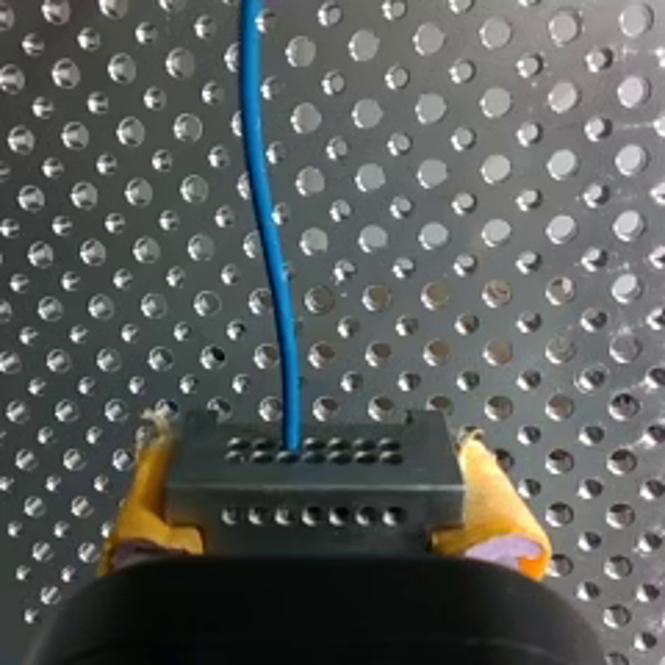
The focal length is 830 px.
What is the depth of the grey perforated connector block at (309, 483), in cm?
11.3
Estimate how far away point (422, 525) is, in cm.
11.5
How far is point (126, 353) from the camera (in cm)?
30.6
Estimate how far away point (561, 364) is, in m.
0.279
